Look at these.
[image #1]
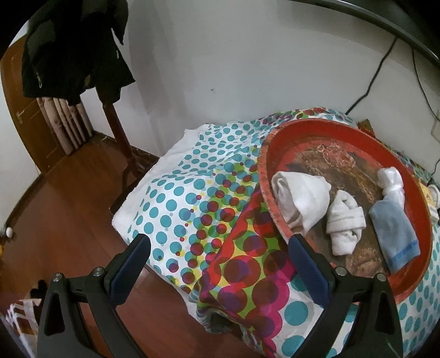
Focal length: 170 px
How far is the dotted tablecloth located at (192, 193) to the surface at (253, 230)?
19.3 centimetres
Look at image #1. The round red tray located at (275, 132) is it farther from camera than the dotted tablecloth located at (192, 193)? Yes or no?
No.
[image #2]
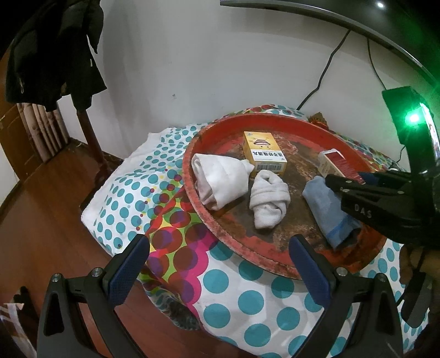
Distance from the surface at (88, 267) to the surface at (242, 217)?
Roughly 99.2 centimetres in a straight line.
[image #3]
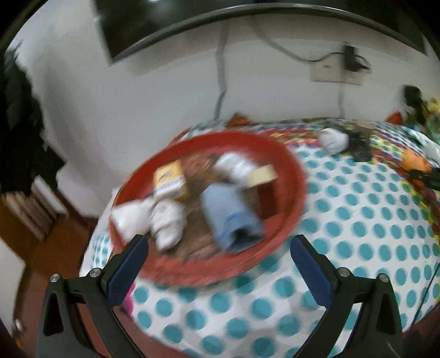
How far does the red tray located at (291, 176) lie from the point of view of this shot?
It's about 25.2 centimetres away.
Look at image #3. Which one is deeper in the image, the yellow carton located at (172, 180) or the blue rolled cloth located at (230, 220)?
The yellow carton lies farther out.
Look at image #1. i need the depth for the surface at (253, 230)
It's about 17.5 centimetres away.
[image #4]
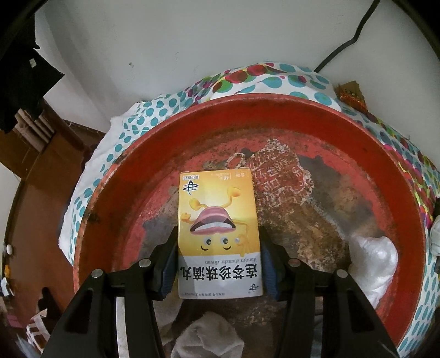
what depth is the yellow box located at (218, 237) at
It's 9.8 centimetres away.
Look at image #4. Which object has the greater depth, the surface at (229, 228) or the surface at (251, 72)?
My answer is the surface at (251, 72).
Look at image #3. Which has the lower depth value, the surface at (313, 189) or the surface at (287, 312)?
The surface at (287, 312) is closer to the camera.
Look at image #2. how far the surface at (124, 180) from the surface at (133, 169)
Just about 10.5 centimetres.
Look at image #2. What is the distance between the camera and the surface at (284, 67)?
It's about 34.9 centimetres away.
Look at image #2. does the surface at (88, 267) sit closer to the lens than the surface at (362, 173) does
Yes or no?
No.
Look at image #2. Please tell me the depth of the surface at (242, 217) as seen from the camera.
19.5 centimetres from the camera.
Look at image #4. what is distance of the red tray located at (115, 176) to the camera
11.7 centimetres, roughly.
